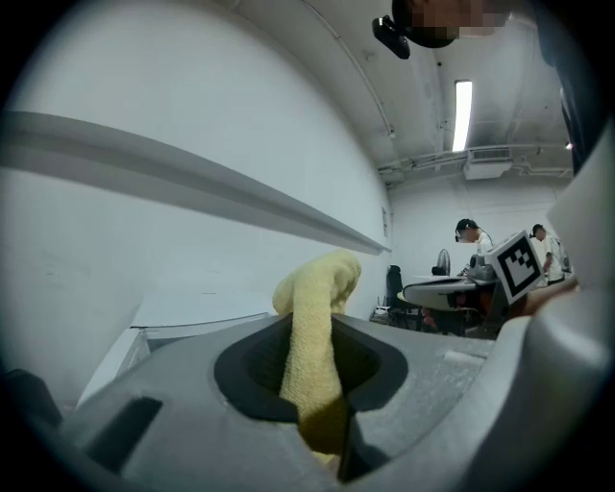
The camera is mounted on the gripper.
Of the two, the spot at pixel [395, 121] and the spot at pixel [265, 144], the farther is the spot at pixel [395, 121].
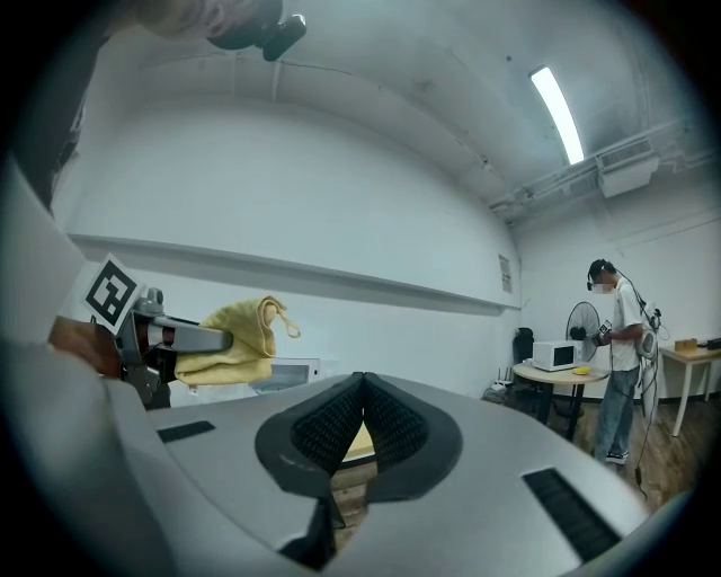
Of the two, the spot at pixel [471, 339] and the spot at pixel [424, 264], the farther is the spot at pixel [471, 339].
